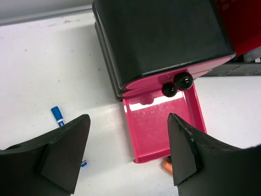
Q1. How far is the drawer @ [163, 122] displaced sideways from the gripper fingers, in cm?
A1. right: 8.1 cm

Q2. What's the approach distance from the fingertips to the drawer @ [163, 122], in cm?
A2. 11.5 cm

